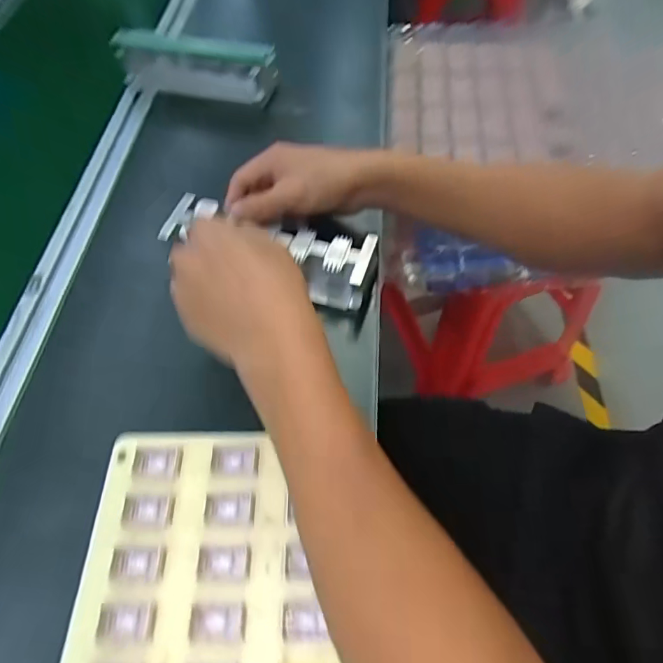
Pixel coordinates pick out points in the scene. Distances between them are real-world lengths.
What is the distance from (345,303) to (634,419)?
2.476 ft

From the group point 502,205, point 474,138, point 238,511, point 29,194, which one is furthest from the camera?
point 29,194

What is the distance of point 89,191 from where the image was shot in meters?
0.519

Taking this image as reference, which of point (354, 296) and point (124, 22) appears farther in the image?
point (124, 22)

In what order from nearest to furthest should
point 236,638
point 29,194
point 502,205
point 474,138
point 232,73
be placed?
point 236,638 < point 502,205 < point 232,73 < point 474,138 < point 29,194

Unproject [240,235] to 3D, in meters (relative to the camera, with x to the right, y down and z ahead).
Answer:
(-0.056, -0.059, 0.284)

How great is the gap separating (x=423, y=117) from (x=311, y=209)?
0.332m

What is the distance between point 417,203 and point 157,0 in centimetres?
99.3

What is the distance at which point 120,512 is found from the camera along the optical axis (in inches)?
12.19

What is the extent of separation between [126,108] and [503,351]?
967mm

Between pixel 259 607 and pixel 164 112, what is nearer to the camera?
pixel 259 607

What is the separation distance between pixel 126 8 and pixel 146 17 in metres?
0.045

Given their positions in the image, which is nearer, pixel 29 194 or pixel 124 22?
pixel 29 194

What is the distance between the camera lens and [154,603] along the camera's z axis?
285mm

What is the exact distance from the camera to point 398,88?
738 mm

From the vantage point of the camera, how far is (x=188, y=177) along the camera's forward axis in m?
0.683

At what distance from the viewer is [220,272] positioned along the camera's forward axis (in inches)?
10.86

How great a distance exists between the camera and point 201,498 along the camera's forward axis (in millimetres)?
314

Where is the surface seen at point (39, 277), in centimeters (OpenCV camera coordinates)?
(-28.6, -5.3, 45.5)

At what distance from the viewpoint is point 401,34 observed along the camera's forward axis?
0.755 meters

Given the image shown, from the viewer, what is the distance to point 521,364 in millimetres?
1019

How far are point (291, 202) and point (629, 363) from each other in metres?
0.753

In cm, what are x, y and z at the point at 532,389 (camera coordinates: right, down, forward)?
(52.3, 15.0, 121.0)
